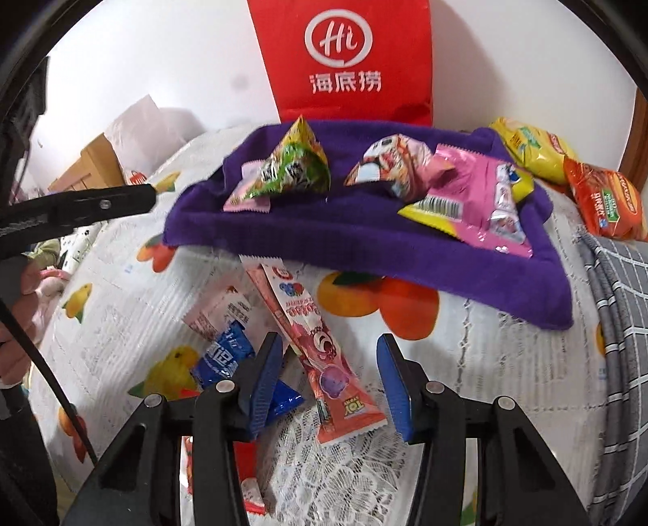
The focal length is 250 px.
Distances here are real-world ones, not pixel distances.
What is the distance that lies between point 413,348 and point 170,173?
0.469 meters

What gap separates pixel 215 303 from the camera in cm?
15.9

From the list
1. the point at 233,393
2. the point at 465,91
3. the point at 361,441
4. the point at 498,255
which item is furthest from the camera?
the point at 465,91

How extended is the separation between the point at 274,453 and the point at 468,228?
19.4 cm

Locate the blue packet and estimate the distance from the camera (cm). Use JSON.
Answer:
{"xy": [227, 356], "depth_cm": 12.8}

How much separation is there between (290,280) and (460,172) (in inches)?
6.13

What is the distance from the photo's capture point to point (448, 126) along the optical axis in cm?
35.1

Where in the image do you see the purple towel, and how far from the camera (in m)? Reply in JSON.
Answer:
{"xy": [364, 251], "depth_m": 0.163}

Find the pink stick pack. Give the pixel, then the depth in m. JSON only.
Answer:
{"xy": [320, 352], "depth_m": 0.122}

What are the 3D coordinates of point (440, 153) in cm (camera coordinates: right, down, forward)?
(10.9, -10.5, 20.1)

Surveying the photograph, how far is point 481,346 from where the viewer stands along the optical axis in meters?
0.131

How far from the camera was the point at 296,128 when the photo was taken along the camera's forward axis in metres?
0.241

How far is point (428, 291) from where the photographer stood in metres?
0.160

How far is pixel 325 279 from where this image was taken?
0.586ft

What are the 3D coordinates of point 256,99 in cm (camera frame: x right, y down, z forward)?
(-13.9, -33.6, 42.0)

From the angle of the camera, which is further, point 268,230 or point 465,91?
point 465,91

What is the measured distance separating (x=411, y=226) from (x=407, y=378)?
0.485 feet

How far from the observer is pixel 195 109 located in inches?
18.21

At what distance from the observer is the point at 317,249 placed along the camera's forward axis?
0.175 m

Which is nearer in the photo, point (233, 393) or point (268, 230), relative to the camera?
point (233, 393)
